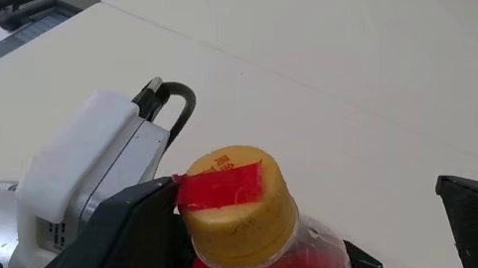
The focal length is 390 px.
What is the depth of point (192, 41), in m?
0.483
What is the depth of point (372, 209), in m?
0.278
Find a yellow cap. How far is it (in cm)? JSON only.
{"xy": [240, 235], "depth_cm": 9.4}
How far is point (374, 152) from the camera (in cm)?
31.2
